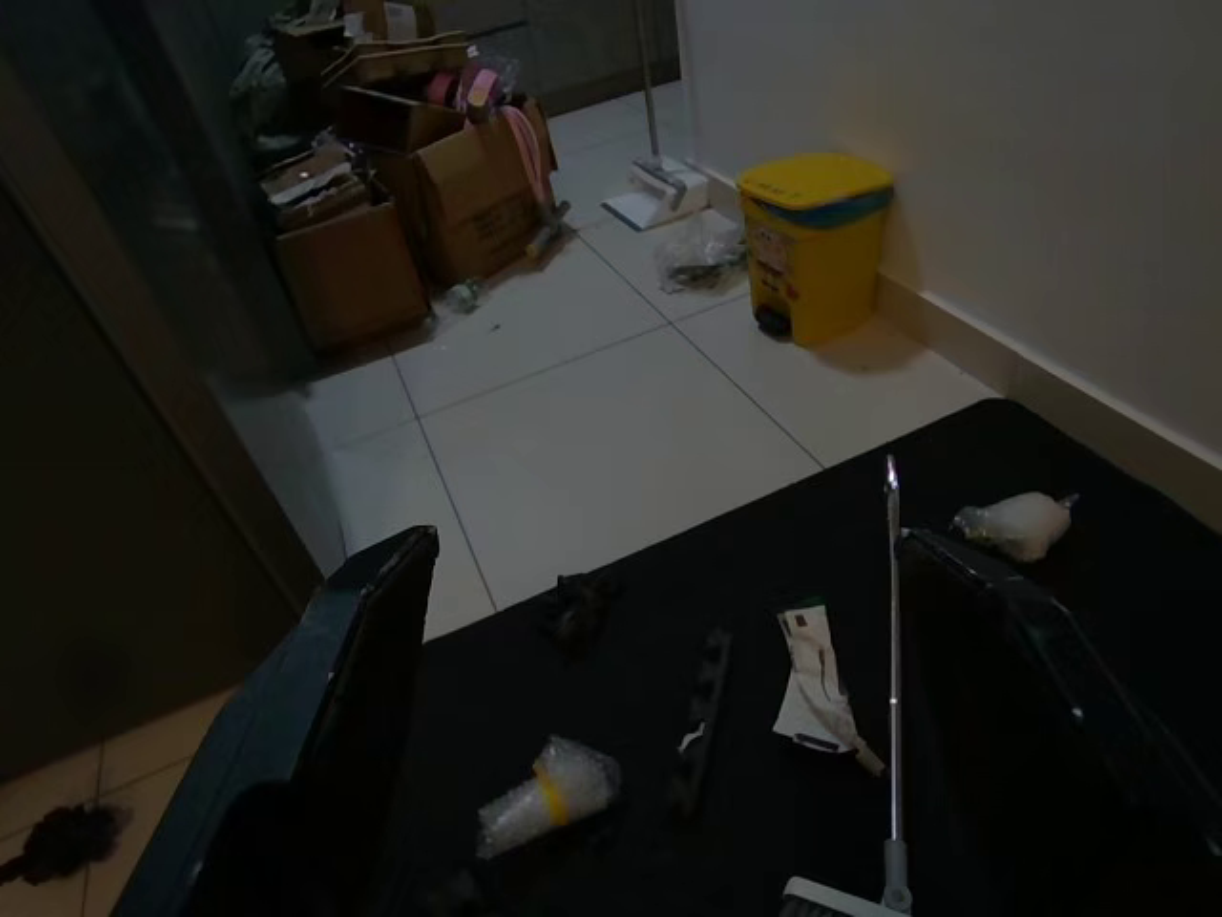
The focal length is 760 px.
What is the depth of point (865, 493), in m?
1.086
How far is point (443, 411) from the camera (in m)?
1.407
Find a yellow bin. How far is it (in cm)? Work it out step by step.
Location: (816, 209)
Edge pixels: (749, 256), (878, 242)
Apparent span = √((878 - 749)² + (256 - 242)²) = 130 px
Actual span ≈ 22.2 cm
Distance = focal length · actual span / apparent span = 760 · 22.2 / 130 = 129.8 cm
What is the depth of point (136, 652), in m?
0.907
